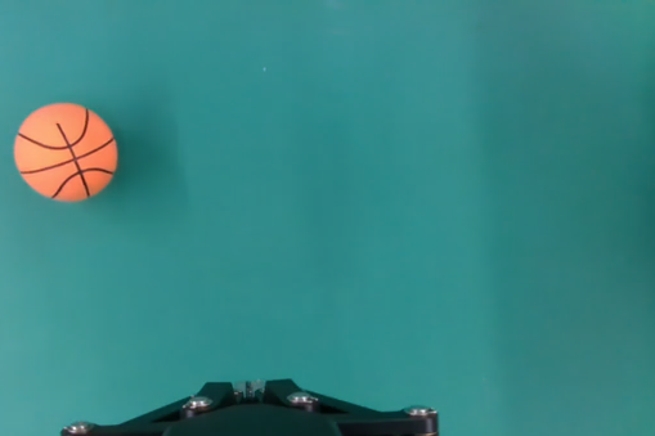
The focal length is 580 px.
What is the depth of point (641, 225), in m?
0.398
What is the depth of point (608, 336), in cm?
40.2
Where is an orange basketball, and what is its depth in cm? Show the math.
Location: (66, 145)
Opposite edges: (51, 198), (81, 107)
Apparent size = sqrt((81 - 51)^2 + (198 - 107)^2) = 96 px
Real size ≈ 5.8 cm
Distance from the camera = focal length * real size / apparent size = 580 * 5.8 / 96 = 35.0 cm
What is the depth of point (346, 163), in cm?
39.7
